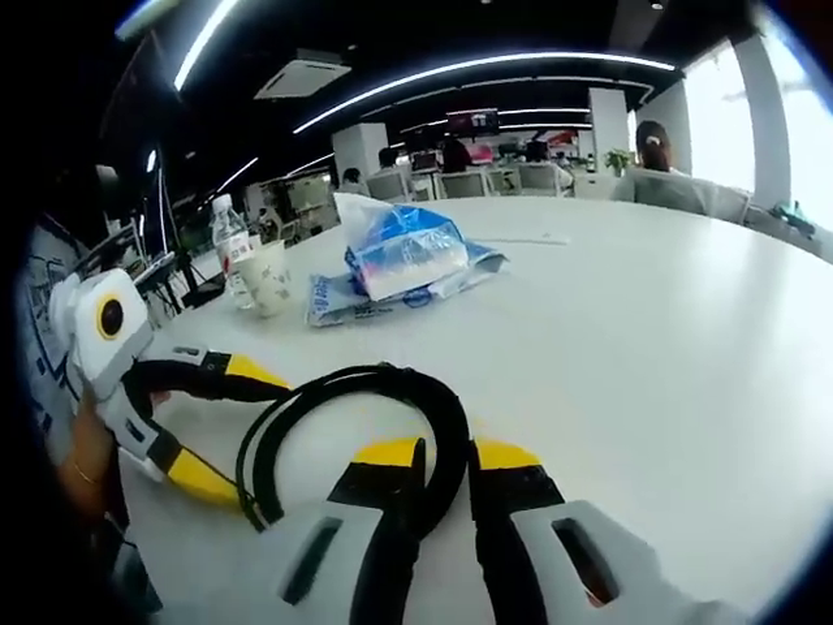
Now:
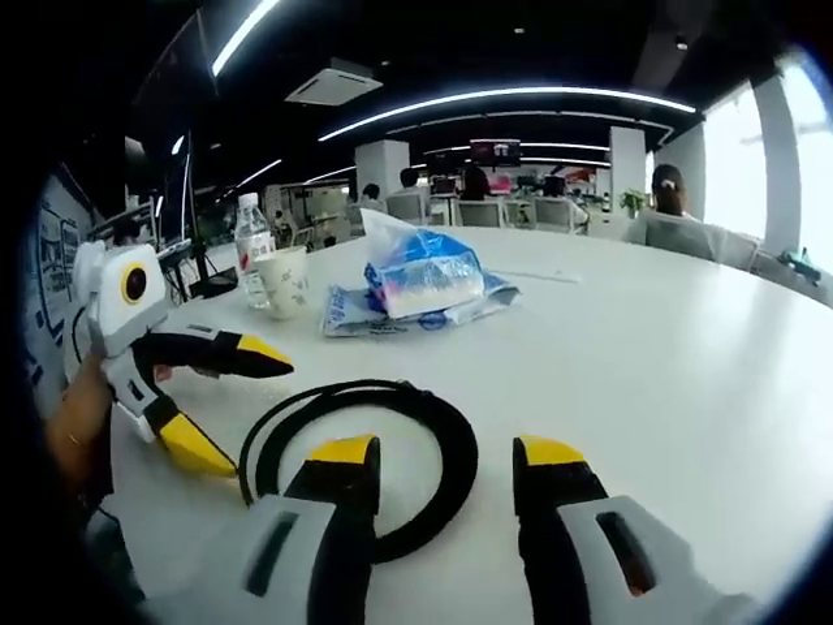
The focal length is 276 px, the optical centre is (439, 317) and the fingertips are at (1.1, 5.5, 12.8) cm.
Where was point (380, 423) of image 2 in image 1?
[369, 411]
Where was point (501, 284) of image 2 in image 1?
[487, 252]
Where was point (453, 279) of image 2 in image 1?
[434, 252]
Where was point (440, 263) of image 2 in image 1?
[418, 237]
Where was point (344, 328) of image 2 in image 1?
[329, 317]
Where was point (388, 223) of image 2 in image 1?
[365, 204]
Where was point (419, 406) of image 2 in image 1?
[405, 386]
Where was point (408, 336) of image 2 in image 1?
[393, 316]
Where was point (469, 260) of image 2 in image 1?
[448, 231]
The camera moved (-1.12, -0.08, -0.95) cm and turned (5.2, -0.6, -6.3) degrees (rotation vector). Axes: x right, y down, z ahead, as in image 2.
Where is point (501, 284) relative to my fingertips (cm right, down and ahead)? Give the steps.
Match in image 1: (487, 252)
Lens distortion: small
Corrected for the turn = (487, 252) rotated by (-5.2, 0.6, 6.3) degrees = (495, 283)
Disparity in x = 495 − 501 = -6 px, too small to triangulate
Estimated depth ≈ 30.5 cm
Right of the camera ≈ 7.0 cm
Down from the camera ≈ -3.7 cm
From the fingertips = (right, down, depth) − fingertips = (7.0, -3.7, 30.5) − (1.1, 5.5, 12.8) = (5.9, -9.2, 17.7) cm
Between the fingers? no
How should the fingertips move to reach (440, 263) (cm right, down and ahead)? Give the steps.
Match in image 1: (418, 237)
Lens distortion: too large to triangulate
Estimated depth ≈ 26.2 cm
Right of the camera = (x − centre x) × depth / focal length = (440 − 439) × 26.2 / 276 = 0.1 cm
Down from the camera = (y − centre y) × depth / focal length = (263 − 317) × 26.2 / 276 = -5.1 cm
From the fingertips = (right, down, depth) − fingertips = (0.1, -5.1, 26.2) − (1.1, 5.5, 12.8) = (-1.0, -10.6, 13.4) cm
Between the fingers? no
